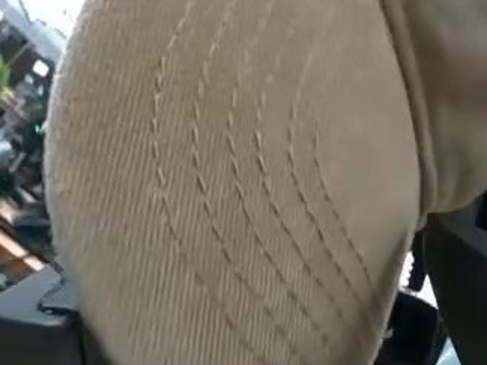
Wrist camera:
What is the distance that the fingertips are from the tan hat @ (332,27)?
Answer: 4.7 cm.
